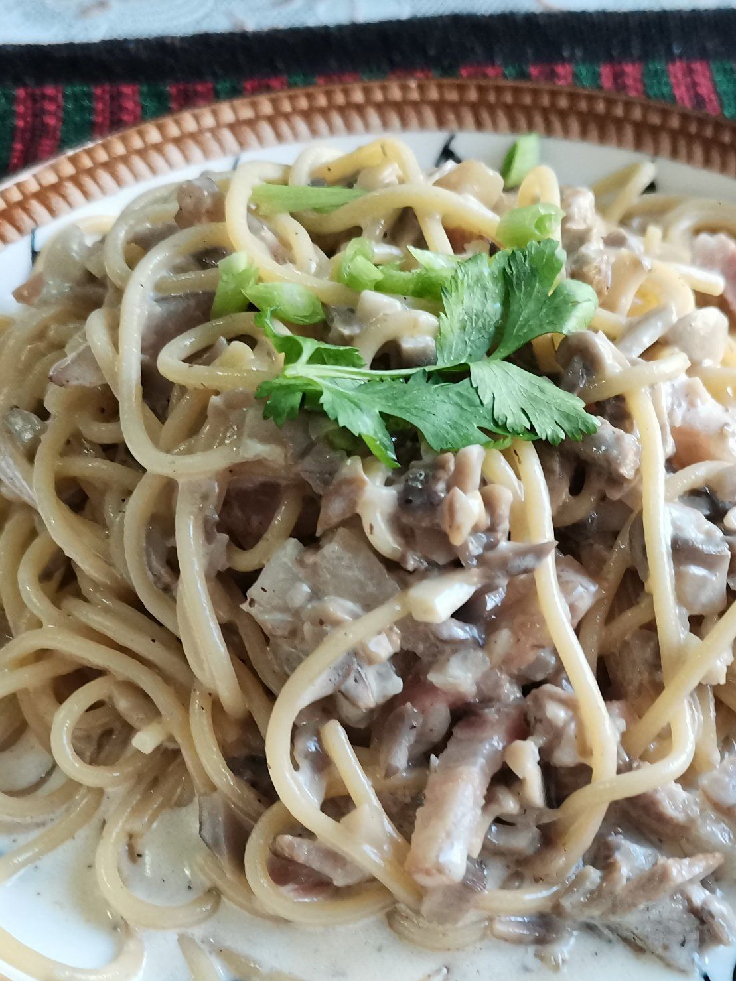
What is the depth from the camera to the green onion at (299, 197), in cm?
23.3
